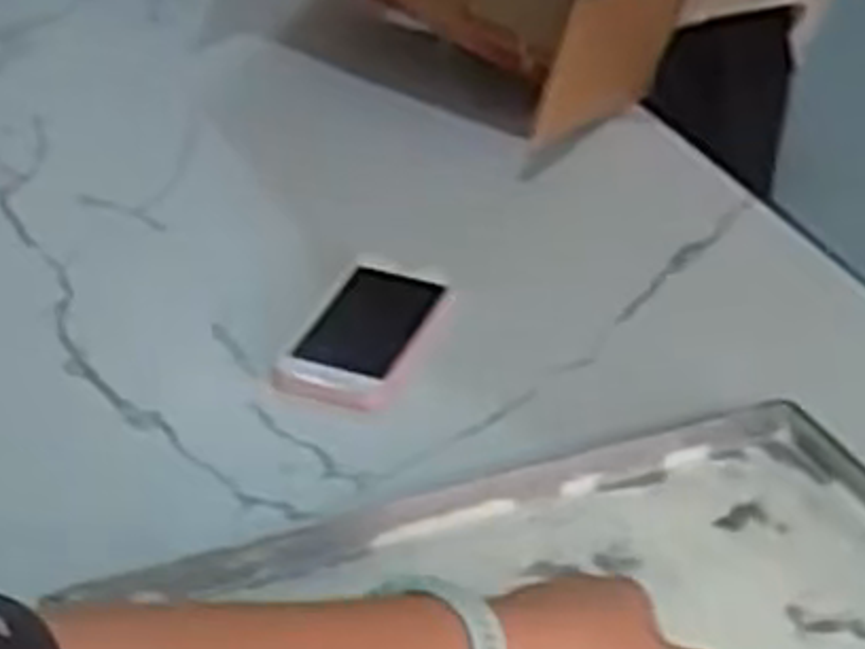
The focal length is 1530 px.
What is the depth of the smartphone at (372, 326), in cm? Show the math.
Edges: (401, 269), (315, 398)
True size parallel to the image plane ≈ 9.1 cm
Apparent size = √((401 − 315)² + (398 − 269)²) = 155 px
Depth = focal length × true size / apparent size = 1530 × 9.1 / 155 = 89.8 cm
